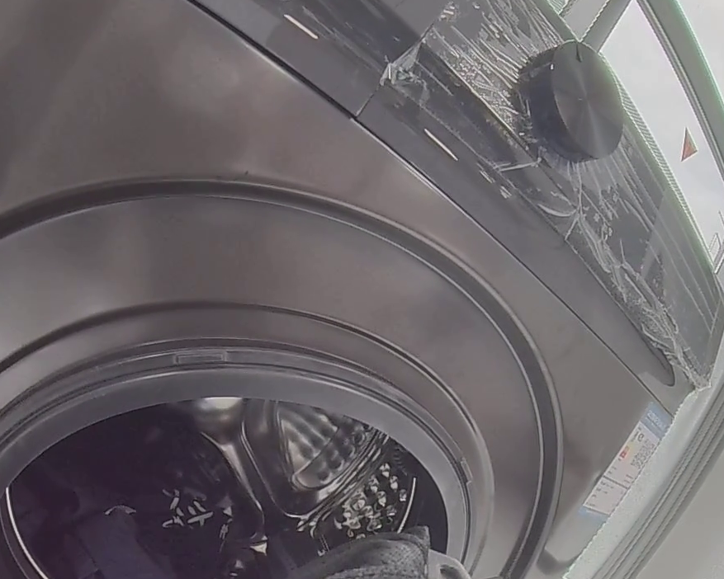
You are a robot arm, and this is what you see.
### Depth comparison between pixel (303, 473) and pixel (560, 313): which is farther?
pixel (303, 473)

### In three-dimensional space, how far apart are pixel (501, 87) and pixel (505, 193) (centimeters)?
4.9 centimeters

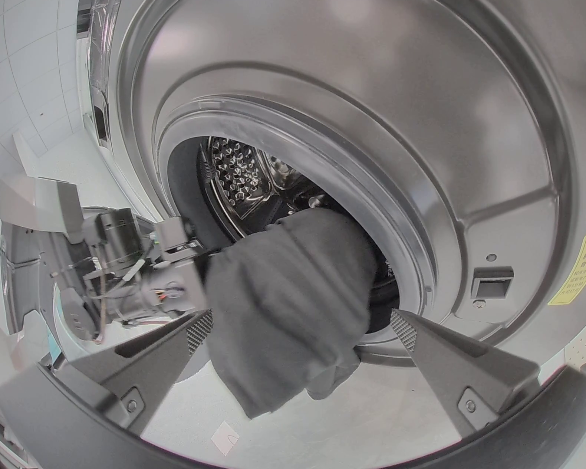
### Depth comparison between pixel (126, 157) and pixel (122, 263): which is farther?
pixel (126, 157)

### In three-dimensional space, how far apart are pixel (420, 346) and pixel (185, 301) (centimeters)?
18.2 centimeters

